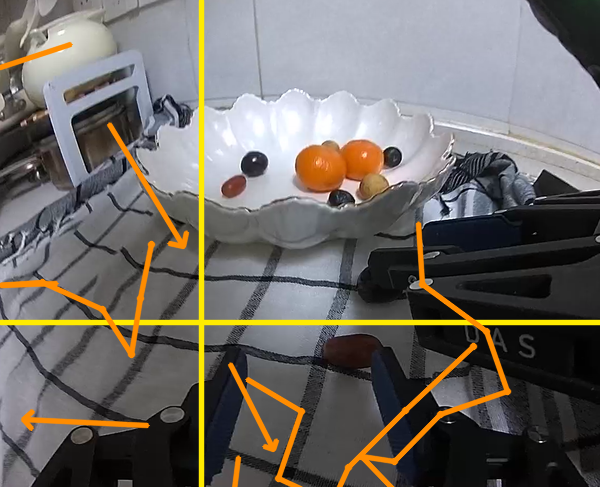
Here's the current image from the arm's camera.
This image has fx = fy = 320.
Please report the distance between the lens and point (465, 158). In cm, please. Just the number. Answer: 31.9
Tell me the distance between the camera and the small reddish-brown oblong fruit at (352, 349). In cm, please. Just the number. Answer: 16.0
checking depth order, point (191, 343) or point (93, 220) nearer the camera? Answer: point (191, 343)
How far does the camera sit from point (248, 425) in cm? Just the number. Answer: 14.0
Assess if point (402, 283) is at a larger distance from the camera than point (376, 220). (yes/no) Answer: no
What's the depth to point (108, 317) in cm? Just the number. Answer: 19.9
